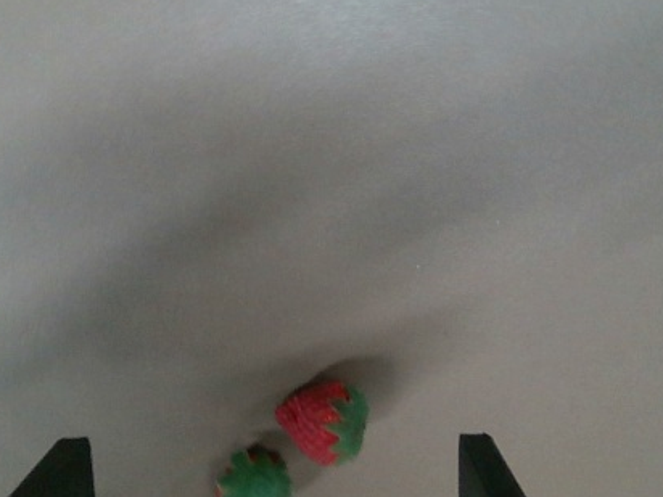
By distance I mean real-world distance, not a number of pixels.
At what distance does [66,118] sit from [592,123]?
19.0 centimetres

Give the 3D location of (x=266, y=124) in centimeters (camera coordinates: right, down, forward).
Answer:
(-2.3, -4.5, 22.2)

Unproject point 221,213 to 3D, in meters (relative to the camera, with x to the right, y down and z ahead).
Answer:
(-0.041, -0.013, 0.231)

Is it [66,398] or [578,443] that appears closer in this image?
[66,398]

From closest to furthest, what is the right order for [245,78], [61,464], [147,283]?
[61,464]
[245,78]
[147,283]

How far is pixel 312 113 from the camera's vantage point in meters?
0.222

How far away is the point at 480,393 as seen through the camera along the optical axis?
0.263m

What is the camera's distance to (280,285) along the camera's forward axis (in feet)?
0.792

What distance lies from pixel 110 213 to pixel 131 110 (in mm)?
39

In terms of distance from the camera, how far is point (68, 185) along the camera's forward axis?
0.222 meters

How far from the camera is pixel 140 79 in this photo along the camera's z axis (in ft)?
0.696

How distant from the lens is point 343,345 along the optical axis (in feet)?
0.825

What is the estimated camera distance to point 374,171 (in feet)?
0.756

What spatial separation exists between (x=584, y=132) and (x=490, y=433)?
130mm

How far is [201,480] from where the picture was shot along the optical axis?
26.5 cm

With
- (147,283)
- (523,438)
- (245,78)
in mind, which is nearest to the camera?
(245,78)

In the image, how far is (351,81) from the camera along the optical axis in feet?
0.717

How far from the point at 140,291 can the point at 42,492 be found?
119mm

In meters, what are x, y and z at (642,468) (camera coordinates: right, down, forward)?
(0.137, 0.097, 0.280)

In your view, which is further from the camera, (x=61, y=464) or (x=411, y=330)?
(x=411, y=330)

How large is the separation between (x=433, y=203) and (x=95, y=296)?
0.437 ft

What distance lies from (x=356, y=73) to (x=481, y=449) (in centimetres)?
13.4
